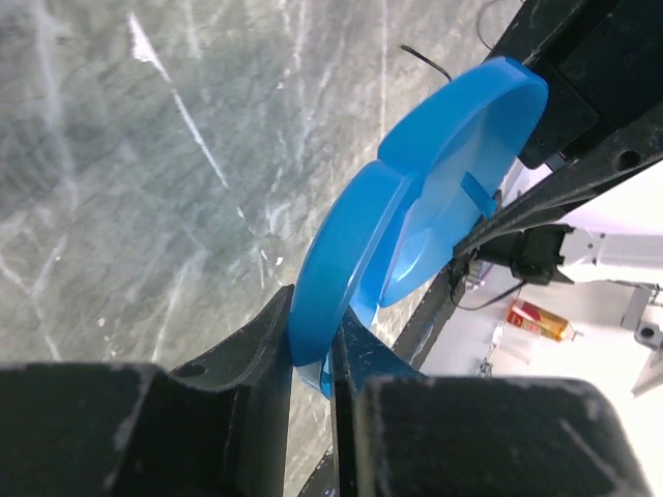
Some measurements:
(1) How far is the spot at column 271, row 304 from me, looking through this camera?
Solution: The camera is separated from the spot at column 271, row 304 by 124 mm.
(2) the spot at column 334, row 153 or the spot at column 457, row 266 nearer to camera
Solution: Comparing the spot at column 334, row 153 with the spot at column 457, row 266, the nearer to the camera is the spot at column 334, row 153.
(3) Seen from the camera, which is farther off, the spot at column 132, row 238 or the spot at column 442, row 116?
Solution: Between the spot at column 442, row 116 and the spot at column 132, row 238, the one that lies farther from the camera is the spot at column 132, row 238.
